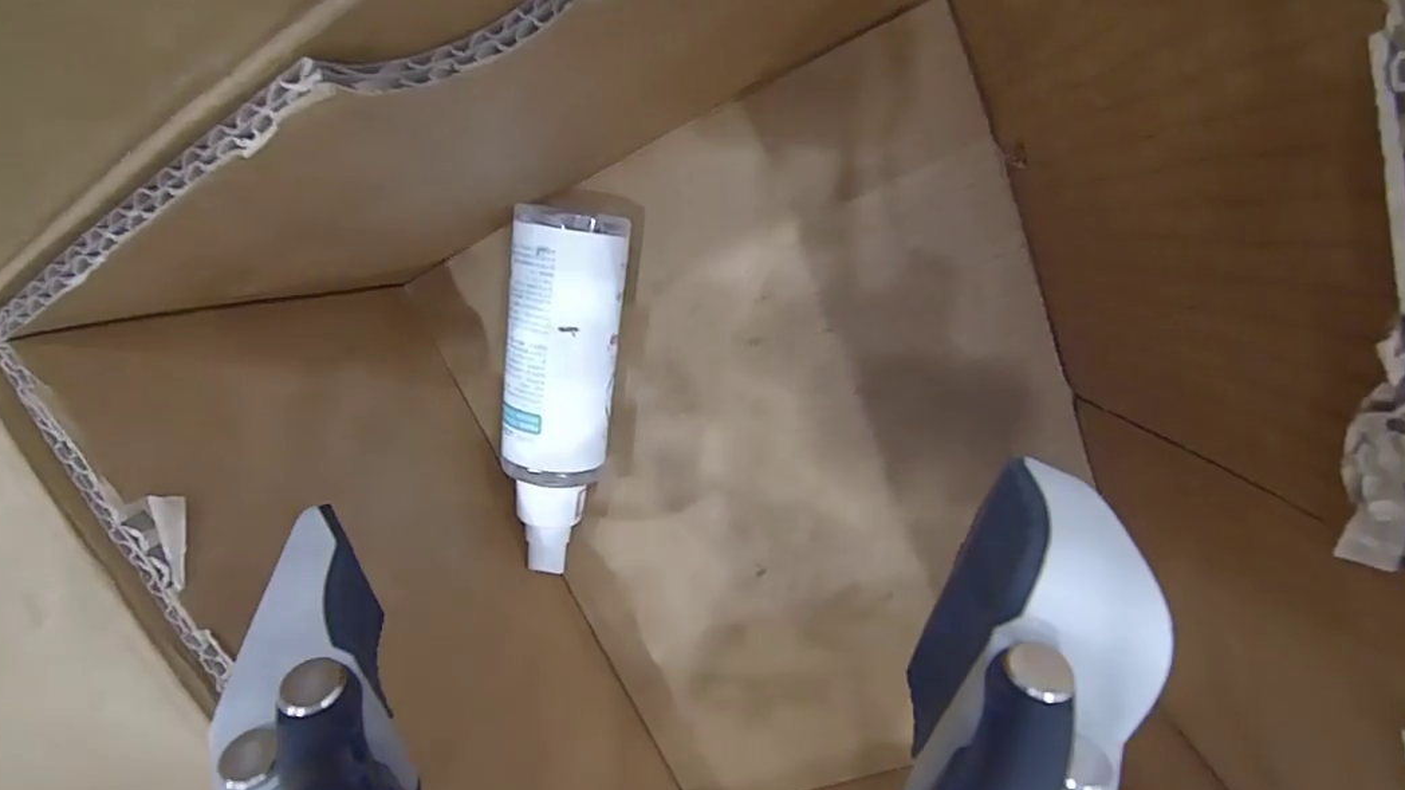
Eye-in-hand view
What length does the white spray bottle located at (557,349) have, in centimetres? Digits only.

14.1

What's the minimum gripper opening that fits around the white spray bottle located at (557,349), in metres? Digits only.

0.039

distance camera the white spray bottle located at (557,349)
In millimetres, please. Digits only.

225

